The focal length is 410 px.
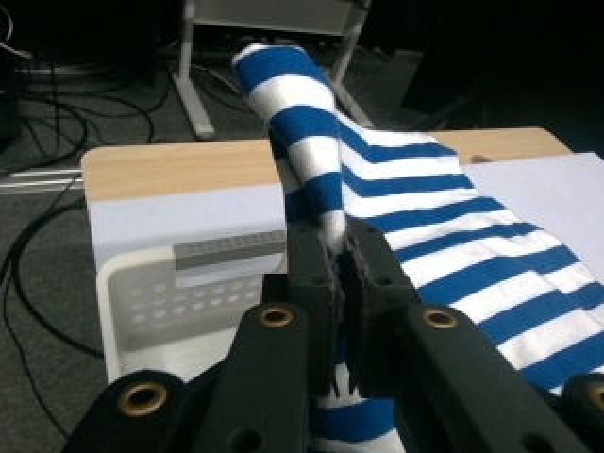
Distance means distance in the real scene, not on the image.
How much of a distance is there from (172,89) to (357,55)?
1.146 metres

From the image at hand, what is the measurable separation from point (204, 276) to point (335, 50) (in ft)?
7.284

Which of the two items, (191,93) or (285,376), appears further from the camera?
(191,93)

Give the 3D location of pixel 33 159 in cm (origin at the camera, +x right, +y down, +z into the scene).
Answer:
(-82.2, -20.5, 122.9)

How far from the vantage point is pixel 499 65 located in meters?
1.557

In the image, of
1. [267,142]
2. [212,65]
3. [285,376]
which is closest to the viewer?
[285,376]

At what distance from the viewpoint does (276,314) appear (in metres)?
0.073

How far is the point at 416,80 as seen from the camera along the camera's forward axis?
5.696 feet

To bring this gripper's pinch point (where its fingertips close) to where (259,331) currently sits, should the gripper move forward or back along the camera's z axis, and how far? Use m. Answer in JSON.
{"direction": "back", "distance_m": 0.046}

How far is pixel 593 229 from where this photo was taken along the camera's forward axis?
1.842 ft

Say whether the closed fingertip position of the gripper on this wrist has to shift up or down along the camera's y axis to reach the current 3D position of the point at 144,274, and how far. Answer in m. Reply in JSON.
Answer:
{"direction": "down", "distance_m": 0.023}

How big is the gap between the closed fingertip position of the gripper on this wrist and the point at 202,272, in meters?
0.184

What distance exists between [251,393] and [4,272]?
1.186 m

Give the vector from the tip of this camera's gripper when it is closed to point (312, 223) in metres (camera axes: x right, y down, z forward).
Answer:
(-0.005, -0.008, 0.002)

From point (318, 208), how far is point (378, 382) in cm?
5.1

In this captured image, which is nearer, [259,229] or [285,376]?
[285,376]

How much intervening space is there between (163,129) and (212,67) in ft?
1.651

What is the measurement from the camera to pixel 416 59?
251.3 cm

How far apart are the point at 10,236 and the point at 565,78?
66.67 inches

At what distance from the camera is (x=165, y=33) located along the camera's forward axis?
5.753 feet

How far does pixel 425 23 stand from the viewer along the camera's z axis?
236.1cm

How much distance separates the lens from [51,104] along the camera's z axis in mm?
1398

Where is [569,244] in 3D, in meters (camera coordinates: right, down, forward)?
(0.339, 0.023, 0.522)

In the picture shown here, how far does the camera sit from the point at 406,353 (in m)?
0.070

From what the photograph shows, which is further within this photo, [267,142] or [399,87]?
[399,87]

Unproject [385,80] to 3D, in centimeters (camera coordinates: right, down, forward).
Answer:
(45.2, -78.7, 221.1)

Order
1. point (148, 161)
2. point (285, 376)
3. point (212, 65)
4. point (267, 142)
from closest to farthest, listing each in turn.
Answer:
point (285, 376) → point (148, 161) → point (267, 142) → point (212, 65)
